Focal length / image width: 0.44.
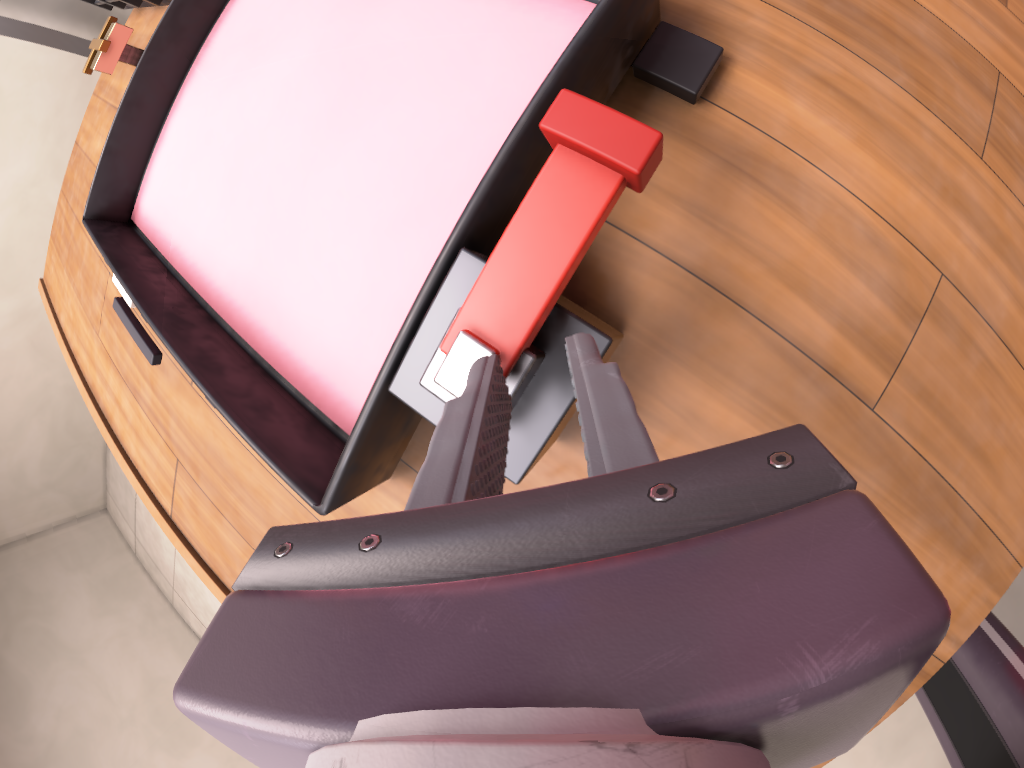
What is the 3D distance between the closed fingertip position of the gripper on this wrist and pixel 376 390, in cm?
11.2

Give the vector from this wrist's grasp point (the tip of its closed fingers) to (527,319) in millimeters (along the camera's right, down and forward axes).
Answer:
(-4, -22, 3)

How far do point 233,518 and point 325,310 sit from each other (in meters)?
0.303

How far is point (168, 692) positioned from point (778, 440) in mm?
2873

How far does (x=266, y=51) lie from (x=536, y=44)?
0.320m

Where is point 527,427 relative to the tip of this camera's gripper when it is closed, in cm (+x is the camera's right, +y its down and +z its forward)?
(-0.3, 2.7, 3.6)

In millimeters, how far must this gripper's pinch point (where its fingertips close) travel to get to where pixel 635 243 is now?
150

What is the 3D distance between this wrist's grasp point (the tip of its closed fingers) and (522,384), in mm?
19

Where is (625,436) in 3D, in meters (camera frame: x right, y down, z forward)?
(0.026, 0.012, 0.101)

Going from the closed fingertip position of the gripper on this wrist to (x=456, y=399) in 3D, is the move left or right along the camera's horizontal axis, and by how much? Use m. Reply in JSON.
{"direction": "left", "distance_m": 0.029}

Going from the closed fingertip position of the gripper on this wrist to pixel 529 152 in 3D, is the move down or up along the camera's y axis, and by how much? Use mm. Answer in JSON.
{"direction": "up", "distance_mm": 124}

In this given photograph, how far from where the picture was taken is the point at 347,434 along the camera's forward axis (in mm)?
363

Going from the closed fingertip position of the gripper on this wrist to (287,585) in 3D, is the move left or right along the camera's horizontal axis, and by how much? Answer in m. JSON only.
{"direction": "left", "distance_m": 0.050}

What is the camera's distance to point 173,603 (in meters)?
1.936

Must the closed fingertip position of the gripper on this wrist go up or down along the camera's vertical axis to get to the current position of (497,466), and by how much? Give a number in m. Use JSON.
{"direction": "down", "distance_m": 0.031}

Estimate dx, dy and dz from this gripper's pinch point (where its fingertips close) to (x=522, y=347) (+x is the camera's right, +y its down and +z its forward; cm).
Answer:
(-0.6, -1.0, 0.7)

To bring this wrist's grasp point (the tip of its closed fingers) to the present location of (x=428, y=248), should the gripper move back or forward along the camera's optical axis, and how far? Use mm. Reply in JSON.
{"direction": "forward", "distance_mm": 129}

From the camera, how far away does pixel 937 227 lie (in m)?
0.207

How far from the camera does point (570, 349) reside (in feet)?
0.538

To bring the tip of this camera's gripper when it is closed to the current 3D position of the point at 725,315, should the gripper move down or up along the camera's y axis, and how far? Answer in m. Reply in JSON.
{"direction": "up", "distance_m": 0.040}
